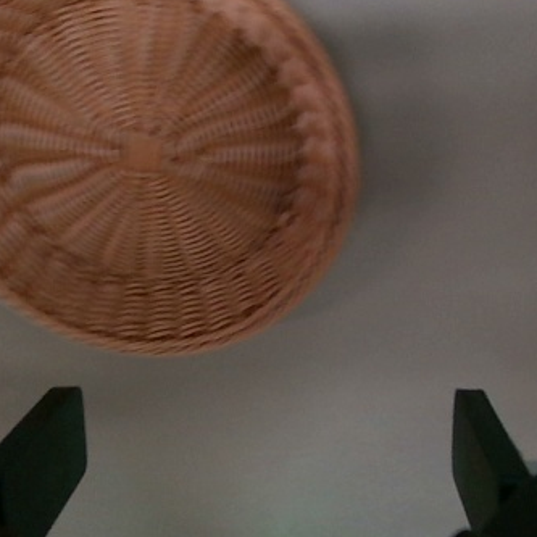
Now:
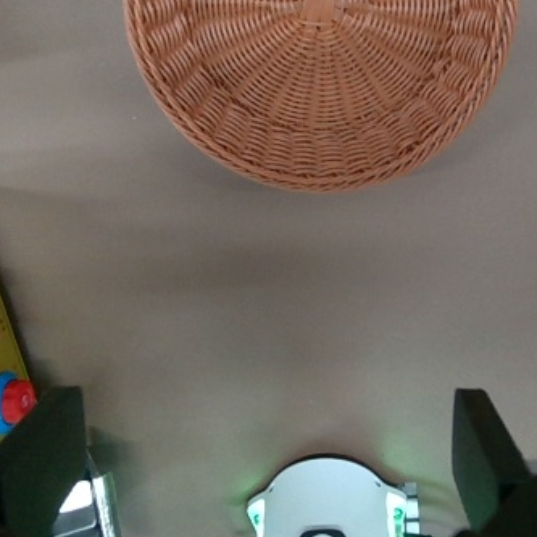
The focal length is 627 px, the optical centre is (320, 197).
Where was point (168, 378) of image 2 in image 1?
hidden
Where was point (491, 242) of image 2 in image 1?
[359, 393]
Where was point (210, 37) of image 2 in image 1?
[27, 183]
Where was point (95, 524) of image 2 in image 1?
out of view
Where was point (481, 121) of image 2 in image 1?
[340, 271]
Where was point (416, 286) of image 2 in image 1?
[281, 436]
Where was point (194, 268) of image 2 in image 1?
hidden
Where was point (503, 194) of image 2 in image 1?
[370, 345]
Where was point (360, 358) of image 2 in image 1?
[224, 507]
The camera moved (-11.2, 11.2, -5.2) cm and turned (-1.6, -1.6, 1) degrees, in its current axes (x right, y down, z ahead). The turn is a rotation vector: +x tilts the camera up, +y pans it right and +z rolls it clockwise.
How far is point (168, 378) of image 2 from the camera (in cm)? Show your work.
Match in image 1: hidden, so can't triangulate
Estimated depth ≈ 67.8 cm
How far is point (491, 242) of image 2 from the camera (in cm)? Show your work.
Match in image 1: (359, 393)
Lens distortion: small
Corrected for the turn = (359, 393) rotated by (1.6, 1.6, -1) degrees = (379, 373)
Disparity in y = 373 - 242 = 131 px
Pixels from centre = 373 - 197 = 176 px
Depth = (focal length · move down - pixels from centre · move ahead) / disparity = (627 · 11.2 - 176 · (-5.2)) / 131 = (7022.4 - (-915.2)) / 131 = 7937.6 / 131 = 60.6 cm
